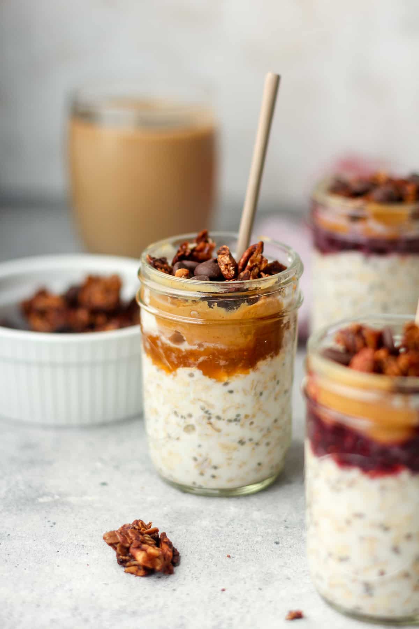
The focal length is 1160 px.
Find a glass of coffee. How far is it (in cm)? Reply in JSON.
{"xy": [139, 168], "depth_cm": 73.4}
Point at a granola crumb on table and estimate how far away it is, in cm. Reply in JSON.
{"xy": [142, 549], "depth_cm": 45.5}
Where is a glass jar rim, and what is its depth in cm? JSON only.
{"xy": [218, 286], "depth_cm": 46.6}
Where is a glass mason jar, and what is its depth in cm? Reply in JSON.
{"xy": [219, 372], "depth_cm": 47.8}
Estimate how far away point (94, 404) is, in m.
0.564
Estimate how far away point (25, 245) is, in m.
0.837
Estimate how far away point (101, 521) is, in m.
0.487
